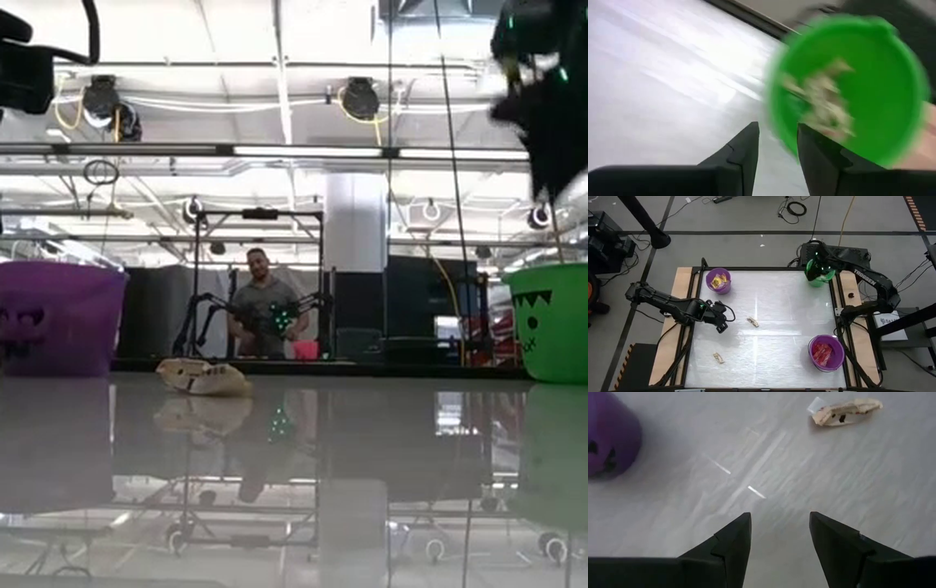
Question: how far left-right is the green bucket at pixel <892, 82> relative to the hand
Answer: Right: 6 inches.

Question: how far do I still have to push forward to be even with the green bucket at pixel <892, 82>
Answer: 4 inches.

